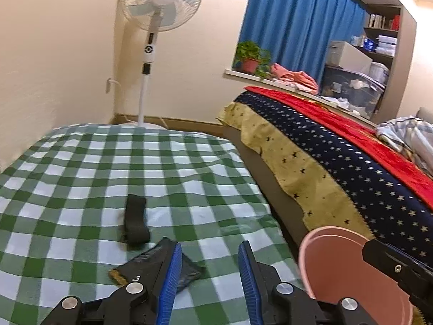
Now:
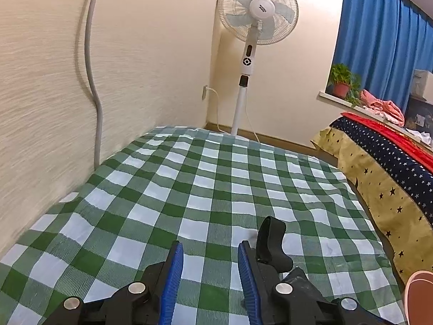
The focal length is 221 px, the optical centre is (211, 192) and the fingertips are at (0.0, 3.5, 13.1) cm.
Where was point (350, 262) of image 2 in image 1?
[225, 227]
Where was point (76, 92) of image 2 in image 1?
out of view
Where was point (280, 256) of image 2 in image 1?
[136, 228]
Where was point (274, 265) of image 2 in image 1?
[132, 237]
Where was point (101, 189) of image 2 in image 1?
[0, 196]
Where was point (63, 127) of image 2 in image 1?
out of view
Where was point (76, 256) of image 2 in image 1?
out of view
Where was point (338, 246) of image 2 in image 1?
[211, 213]
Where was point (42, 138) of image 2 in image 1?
out of view
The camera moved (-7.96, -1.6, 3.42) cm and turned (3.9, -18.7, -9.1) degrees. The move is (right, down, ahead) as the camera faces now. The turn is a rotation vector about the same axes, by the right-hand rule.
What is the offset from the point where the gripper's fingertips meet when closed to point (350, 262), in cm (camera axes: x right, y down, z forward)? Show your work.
In image 1: (225, 227)
Lens distortion: too large to triangulate
Depth: about 23.3 cm
Right of the camera: about 18.0 cm
Down from the camera: about 9.1 cm
Offset = (right, down, depth) - fingertips = (18.0, 9.1, 23.3) - (0.0, 3.5, 13.1) = (18.0, 5.6, 10.2) cm
Between the fingers? no
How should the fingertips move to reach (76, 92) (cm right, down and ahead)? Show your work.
In image 1: out of view, so can't triangulate
Depth: about 22.8 cm
Right of the camera: about -17.7 cm
Down from the camera: about -13.1 cm
Offset = (right, down, depth) - fingertips = (-17.7, -13.1, 22.8) - (0.0, 3.5, 13.1) = (-17.7, -16.6, 9.7) cm
Between the fingers? no
